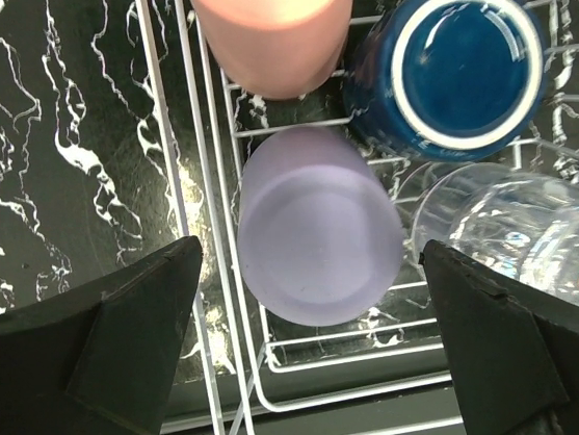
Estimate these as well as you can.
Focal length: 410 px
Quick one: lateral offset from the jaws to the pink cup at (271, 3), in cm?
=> 1.3 cm left.
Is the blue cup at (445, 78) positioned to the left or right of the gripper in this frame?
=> Right.
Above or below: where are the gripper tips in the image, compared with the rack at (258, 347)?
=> Above.
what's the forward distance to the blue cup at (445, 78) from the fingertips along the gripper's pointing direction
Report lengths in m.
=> About 0.078 m.
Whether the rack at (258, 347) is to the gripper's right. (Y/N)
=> N.
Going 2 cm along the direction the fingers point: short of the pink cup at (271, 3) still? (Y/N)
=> Y.
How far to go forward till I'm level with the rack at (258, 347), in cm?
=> About 2.8 cm.
